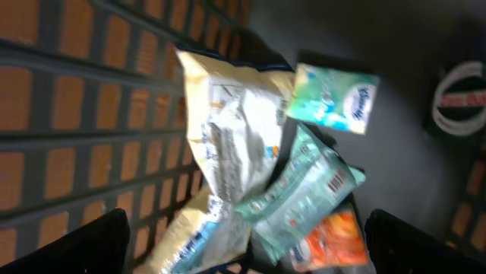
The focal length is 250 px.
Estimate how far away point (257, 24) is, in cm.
26.5
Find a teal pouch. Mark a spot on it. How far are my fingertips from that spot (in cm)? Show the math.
Where the fingertips would meet: at (242, 224), depth ≈ 9.5 cm
Teal pouch: at (304, 189), depth ≈ 23.2 cm
Forward = object depth − fingertip depth = 23.2 − 9.5 = 13.7 cm
Right of the fingertips ≈ 5.8 cm
Down from the fingertips ≈ 1.6 cm
Distance = √(forward² + right² + down²) = √(13.7² + 5.8² + 1.6²) = 15.0 cm
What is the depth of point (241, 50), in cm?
26.6
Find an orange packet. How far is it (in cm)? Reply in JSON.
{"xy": [339, 236], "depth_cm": 23.0}
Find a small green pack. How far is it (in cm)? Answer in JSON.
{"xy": [333, 99], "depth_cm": 22.7}
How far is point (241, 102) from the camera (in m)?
0.186
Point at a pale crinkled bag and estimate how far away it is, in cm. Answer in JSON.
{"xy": [227, 130], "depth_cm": 18.3}
